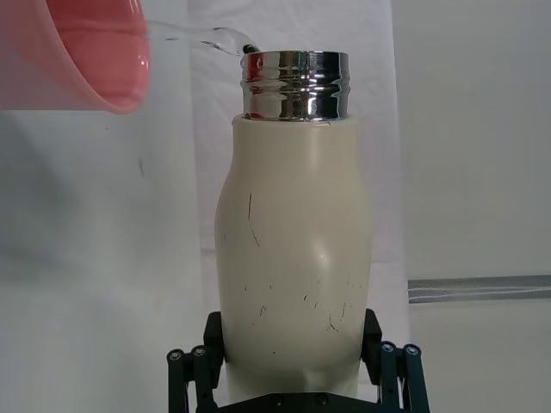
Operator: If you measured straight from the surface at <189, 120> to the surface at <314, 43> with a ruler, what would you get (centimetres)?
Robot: 23.4
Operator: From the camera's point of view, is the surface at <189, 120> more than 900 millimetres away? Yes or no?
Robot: no
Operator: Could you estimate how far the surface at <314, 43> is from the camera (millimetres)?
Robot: 528
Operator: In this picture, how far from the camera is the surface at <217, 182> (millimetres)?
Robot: 540
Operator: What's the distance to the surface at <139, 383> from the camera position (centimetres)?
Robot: 29.0
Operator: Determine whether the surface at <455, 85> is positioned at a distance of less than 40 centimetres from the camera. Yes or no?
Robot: no
